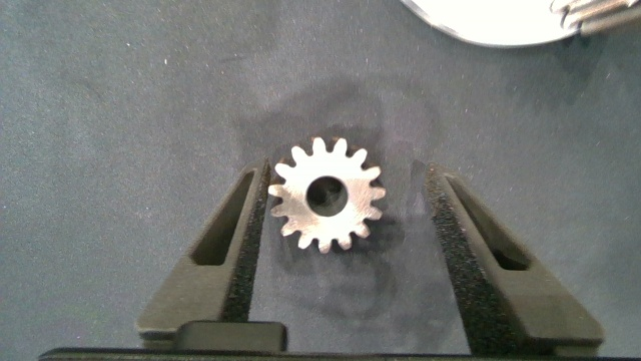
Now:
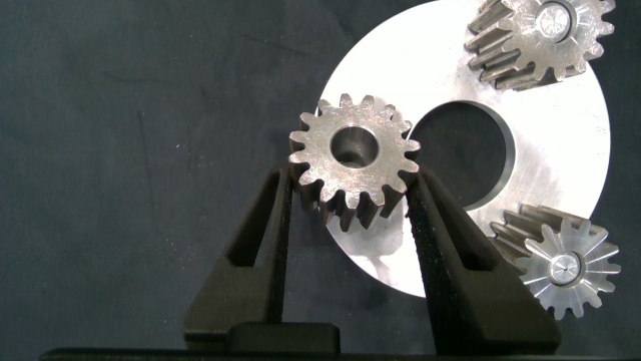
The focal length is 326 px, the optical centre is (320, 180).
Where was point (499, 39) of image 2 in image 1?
out of view
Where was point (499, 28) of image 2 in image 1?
out of view
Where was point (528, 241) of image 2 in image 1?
out of view
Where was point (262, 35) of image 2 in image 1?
out of view
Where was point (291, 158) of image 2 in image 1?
moved
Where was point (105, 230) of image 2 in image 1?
out of view
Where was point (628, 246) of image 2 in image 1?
out of view
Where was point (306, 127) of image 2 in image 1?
on the gripper
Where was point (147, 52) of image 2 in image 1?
out of view
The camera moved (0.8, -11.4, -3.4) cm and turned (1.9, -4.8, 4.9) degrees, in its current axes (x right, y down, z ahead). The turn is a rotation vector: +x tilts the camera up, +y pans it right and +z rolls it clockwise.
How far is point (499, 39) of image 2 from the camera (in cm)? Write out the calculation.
Match in image 1: out of view, so can't triangulate
Depth by eye ≈ 12.4 cm
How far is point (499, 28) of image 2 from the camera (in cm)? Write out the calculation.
Match in image 1: out of view, so can't triangulate
Depth by eye ≈ 11.7 cm
